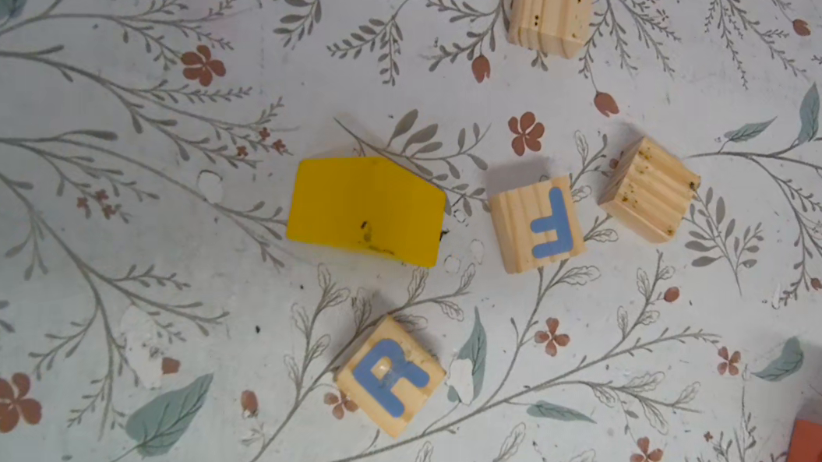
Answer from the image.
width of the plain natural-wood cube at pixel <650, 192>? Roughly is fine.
around 0.03 meters
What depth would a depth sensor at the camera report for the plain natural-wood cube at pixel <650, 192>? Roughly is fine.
around 0.21 meters
